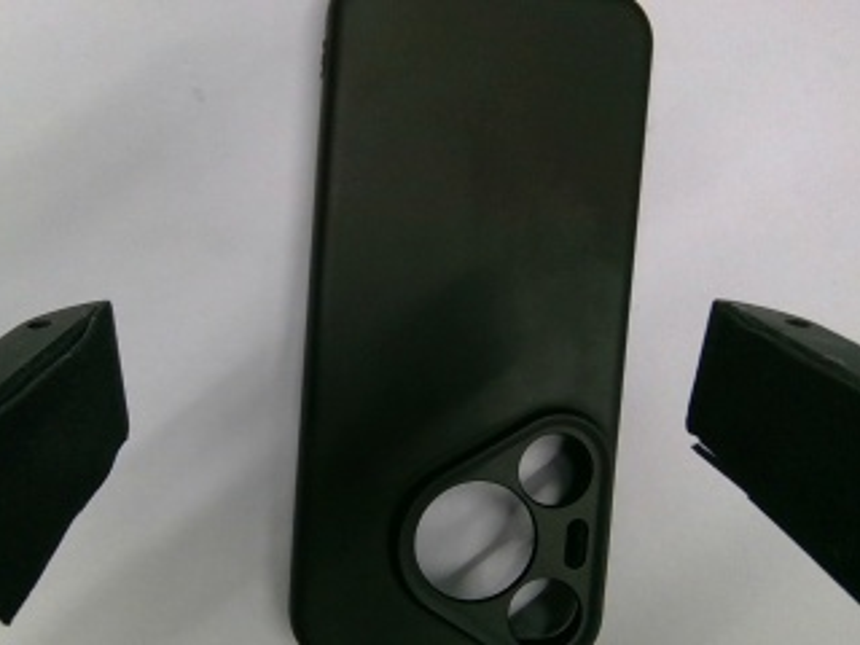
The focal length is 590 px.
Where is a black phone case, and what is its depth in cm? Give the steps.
Position in the image: (487, 90)
Endpoints: (309, 311), (625, 332)
Size in pixels = sqrt((625 - 309)**2 + (332 - 311)**2) = 317 px
Actual size ~ 7.7 cm
Depth = focal length * actual size / size in pixels = 590 * 7.7 / 317 = 14.3 cm
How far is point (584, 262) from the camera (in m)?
0.140
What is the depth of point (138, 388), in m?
0.139
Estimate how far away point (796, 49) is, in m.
0.152
